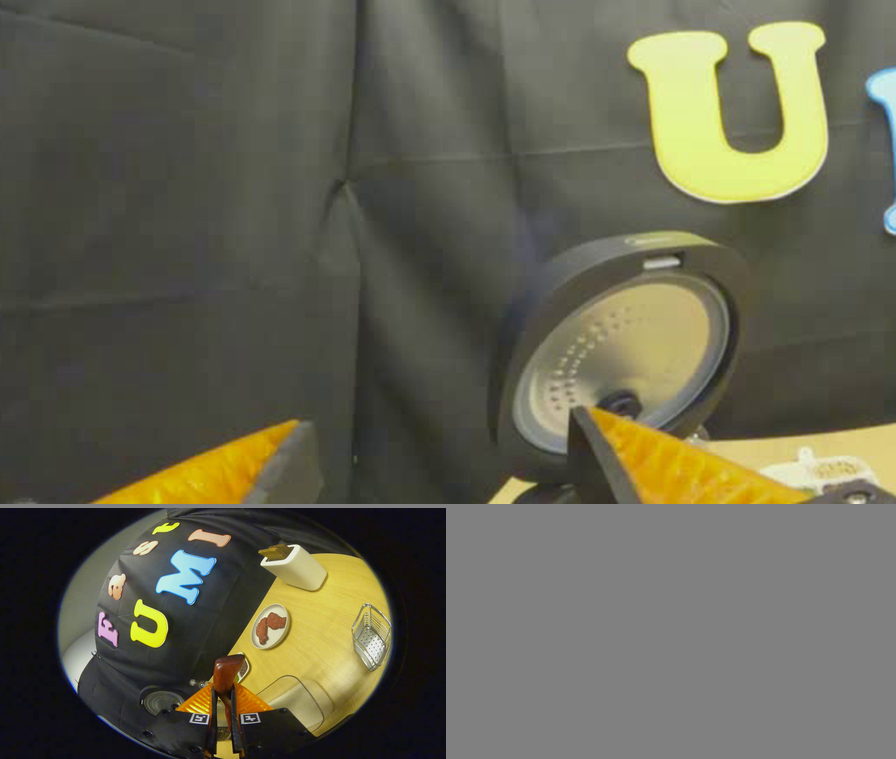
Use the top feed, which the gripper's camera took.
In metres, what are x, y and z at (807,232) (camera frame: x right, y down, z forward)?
(0.576, -0.006, 0.755)

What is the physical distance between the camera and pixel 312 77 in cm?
94.4

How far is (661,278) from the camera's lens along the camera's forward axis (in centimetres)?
40.3

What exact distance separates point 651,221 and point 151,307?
754mm

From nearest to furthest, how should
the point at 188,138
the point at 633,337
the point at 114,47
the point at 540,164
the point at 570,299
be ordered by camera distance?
the point at 570,299
the point at 633,337
the point at 114,47
the point at 188,138
the point at 540,164

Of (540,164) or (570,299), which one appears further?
(540,164)

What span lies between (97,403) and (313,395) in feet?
1.312

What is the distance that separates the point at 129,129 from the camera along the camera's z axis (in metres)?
0.641

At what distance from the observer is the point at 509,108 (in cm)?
91.2

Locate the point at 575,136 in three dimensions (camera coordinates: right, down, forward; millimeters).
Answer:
(214, -213, 873)

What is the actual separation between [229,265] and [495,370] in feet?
1.739

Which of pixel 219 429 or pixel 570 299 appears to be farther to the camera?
pixel 219 429

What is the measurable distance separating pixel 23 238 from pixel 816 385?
3.850ft

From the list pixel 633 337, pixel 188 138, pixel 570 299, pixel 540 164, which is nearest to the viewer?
pixel 570 299

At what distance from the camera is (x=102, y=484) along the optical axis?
1.894ft

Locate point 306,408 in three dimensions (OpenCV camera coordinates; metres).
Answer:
(-0.241, 0.317, 0.907)

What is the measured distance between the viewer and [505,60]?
911mm

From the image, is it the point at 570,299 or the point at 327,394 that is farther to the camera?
the point at 327,394

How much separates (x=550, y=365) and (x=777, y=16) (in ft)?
2.588

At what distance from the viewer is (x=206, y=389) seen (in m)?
0.744

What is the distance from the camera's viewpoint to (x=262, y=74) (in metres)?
0.841

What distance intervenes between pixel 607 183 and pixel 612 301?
495 mm

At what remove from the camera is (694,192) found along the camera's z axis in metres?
0.795
